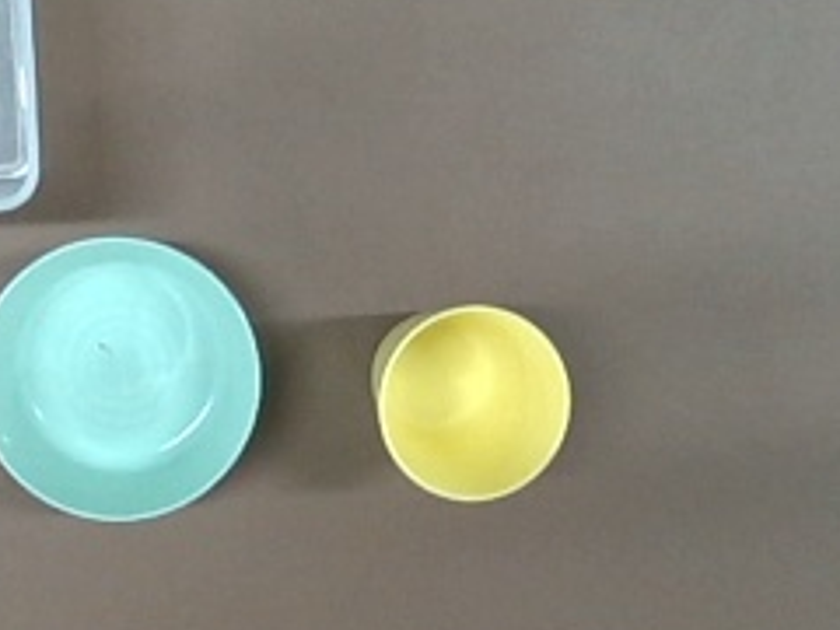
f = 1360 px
<question>Which way should the mint-green bowl seen at (117, 379) be pushed to move it toward the nearest side edge of the photo, left or right?</question>
<answer>Left</answer>
<question>If the image were flipped top to bottom before planning, on which side, left or right, would the mint-green bowl seen at (117, 379) appear?</question>
<answer>Left</answer>
